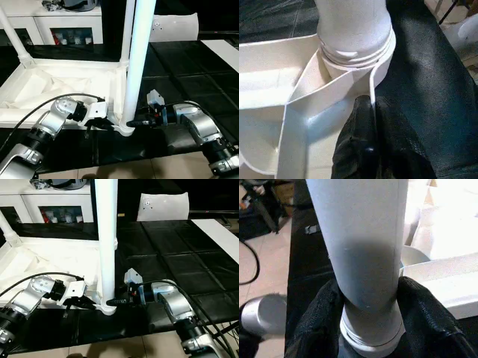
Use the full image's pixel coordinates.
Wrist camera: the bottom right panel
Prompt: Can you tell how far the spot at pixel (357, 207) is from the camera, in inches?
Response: 2.1in

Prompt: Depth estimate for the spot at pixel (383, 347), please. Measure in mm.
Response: 121mm

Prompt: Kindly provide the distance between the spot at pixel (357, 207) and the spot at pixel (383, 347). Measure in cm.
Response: 11.3cm

